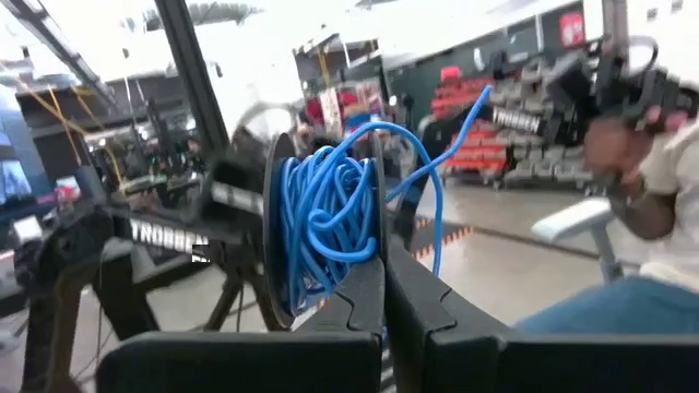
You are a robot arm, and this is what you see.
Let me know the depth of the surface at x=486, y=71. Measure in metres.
3.43 m.
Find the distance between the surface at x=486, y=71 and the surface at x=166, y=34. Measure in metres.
3.45 m.
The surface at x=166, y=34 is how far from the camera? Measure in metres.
0.53 m.
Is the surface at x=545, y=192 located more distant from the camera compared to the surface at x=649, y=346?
Yes.
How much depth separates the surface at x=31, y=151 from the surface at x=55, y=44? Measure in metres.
1.75 m.
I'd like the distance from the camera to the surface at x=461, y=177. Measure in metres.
4.01 m.
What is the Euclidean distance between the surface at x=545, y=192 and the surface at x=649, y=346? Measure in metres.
3.71 m.
